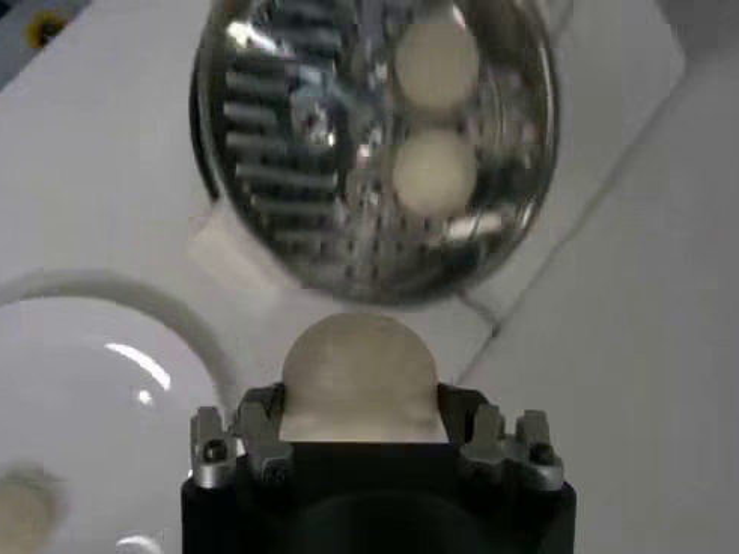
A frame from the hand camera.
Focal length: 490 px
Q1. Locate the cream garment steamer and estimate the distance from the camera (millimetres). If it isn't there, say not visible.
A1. not visible

Q2. Where in the image do you see the steamer, and how far from the camera (in millimetres)? If it isn't there, say not visible.
A2. column 371, row 143, 433 mm

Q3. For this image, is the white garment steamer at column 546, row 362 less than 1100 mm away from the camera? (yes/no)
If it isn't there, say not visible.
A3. not visible

